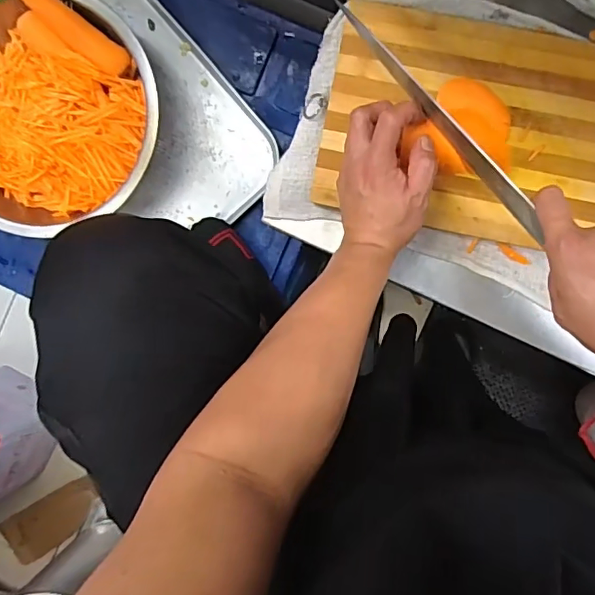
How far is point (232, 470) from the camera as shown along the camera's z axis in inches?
12.42

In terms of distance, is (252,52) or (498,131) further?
(252,52)

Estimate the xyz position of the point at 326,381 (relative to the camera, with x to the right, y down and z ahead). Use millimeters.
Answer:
(23, 58, 372)

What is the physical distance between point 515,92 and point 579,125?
68 mm

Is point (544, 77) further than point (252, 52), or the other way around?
point (252, 52)

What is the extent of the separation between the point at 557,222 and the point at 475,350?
3.383 feet

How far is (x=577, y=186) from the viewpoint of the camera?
1.515 ft

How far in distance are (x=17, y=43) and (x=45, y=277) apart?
0.57m

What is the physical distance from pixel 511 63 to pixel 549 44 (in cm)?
4.1

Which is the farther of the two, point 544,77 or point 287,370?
point 544,77

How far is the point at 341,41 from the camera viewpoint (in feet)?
1.63

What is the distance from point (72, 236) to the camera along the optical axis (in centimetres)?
41.2

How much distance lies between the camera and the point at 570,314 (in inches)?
12.69

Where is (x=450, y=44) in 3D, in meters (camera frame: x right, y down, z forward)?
(0.148, -0.244, 0.469)

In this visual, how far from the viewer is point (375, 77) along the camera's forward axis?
0.49m

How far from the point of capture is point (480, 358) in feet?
4.29

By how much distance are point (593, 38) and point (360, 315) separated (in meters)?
0.37

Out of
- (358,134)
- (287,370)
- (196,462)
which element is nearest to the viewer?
(196,462)

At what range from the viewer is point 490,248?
0.50 meters

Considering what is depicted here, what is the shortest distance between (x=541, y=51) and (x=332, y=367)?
363mm

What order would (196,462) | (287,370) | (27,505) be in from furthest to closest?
1. (27,505)
2. (287,370)
3. (196,462)

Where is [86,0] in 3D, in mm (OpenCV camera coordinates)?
(-283, -406, 713)

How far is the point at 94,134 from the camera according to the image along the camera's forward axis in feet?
2.51
